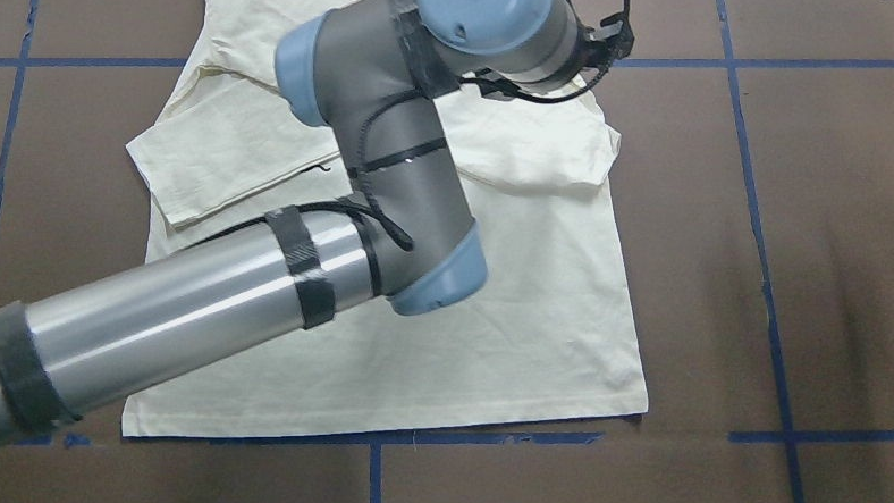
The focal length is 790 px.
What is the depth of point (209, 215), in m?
0.83
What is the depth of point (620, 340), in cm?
78.8
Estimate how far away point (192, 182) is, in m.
0.84
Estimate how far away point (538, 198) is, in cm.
83.2
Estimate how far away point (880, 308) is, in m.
0.80
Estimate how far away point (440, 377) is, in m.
0.77
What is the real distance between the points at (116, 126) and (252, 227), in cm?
41.4
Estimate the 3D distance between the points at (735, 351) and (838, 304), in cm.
12.1
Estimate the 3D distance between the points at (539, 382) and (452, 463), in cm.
11.5
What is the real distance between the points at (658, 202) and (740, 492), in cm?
28.7
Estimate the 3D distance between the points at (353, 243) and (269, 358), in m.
0.32
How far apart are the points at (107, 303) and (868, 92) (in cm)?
83.3
